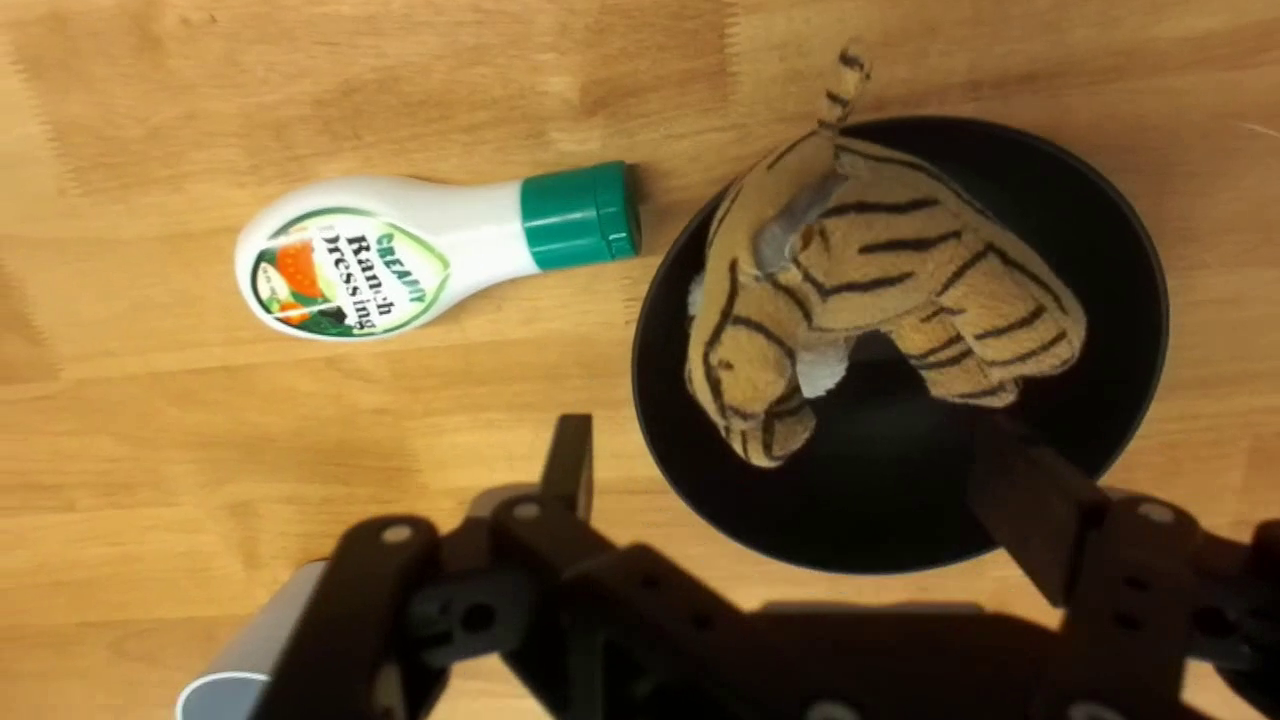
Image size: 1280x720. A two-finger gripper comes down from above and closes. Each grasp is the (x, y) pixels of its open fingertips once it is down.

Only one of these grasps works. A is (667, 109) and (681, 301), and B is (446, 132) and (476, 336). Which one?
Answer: B

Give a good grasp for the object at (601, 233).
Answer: [[429, 139], [475, 322]]

